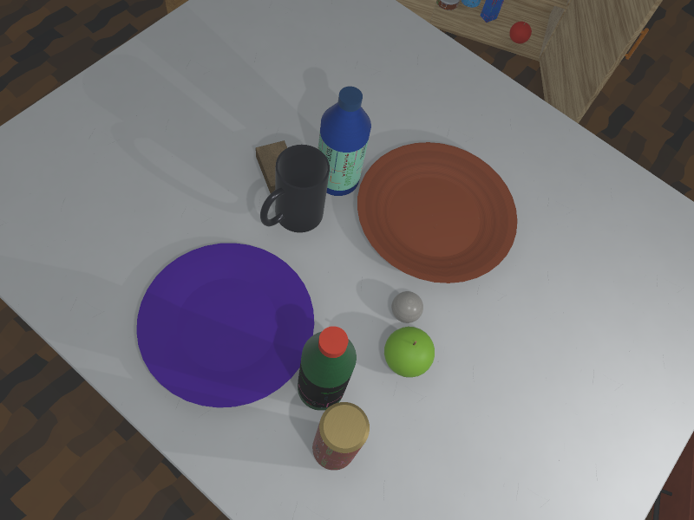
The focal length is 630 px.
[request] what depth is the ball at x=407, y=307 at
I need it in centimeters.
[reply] That's 82.8 cm.
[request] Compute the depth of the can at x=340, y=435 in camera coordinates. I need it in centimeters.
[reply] 65.5 cm from the camera.
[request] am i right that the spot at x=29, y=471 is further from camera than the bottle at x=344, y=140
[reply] Yes.
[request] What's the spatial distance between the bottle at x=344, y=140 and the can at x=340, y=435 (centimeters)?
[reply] Roughly 37.6 cm in a straight line.
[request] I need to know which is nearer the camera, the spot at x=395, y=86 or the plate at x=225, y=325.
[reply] The plate at x=225, y=325, by the look of it.
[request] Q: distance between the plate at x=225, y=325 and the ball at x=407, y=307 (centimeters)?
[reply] 24.0 cm
